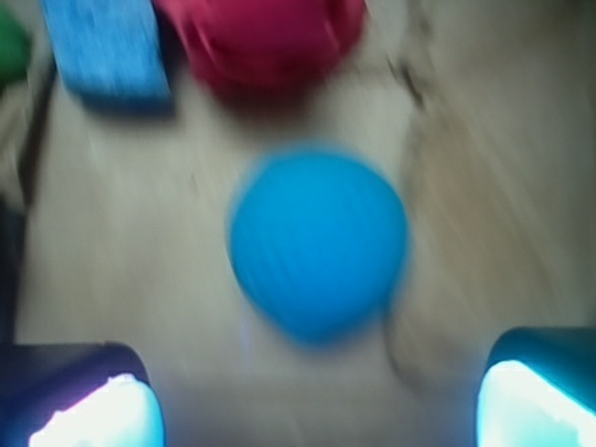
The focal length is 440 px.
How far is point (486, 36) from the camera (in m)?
0.121
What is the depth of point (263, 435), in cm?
11.1
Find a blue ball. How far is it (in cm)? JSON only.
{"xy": [319, 240], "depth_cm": 8.4}
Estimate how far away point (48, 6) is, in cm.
10.0
